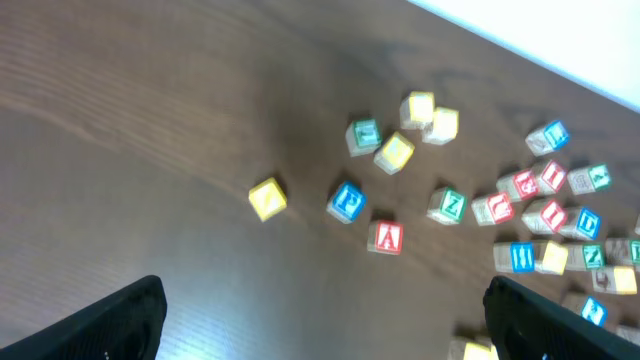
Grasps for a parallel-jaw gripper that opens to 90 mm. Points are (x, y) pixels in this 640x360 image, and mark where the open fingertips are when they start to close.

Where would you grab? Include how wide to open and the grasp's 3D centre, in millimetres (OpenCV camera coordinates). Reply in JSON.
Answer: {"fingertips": [[481, 182], [488, 237]], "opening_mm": 69, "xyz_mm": [204, 36, 407]}

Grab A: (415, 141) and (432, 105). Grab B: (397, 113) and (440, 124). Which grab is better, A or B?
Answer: A

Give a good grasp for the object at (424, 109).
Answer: [[407, 143], [436, 103]]

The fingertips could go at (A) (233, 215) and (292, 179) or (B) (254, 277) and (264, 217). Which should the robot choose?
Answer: A

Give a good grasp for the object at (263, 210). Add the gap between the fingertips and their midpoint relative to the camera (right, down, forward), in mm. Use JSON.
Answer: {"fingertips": [[246, 215], [287, 190]], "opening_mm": 53, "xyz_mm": [-61, 24, 359]}

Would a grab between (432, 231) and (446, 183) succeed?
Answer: Yes

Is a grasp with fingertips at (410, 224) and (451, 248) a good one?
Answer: No

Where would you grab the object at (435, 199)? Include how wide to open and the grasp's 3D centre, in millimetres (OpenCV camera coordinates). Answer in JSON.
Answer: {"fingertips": [[415, 199], [468, 215]], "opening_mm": 72, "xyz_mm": [146, 33, 397]}

